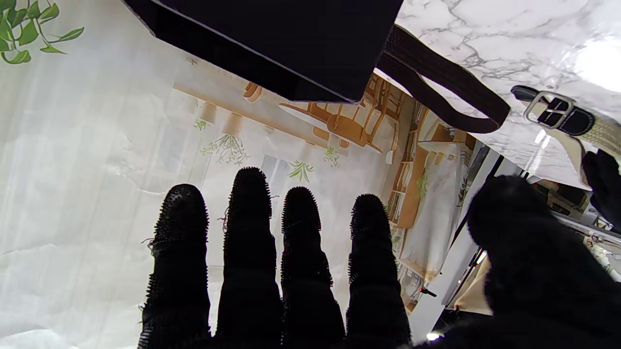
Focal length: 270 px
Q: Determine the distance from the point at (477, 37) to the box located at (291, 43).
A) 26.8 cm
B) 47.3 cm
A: A) 26.8 cm
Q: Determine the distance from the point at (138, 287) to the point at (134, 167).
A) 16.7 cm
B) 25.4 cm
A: B) 25.4 cm
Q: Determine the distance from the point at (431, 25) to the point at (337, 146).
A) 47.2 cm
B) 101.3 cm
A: A) 47.2 cm
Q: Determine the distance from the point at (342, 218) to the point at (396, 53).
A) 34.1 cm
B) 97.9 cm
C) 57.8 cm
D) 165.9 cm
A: C) 57.8 cm
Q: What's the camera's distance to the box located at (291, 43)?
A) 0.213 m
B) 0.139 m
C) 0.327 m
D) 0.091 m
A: B) 0.139 m
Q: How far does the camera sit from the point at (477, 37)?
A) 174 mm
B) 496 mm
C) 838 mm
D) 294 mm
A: D) 294 mm
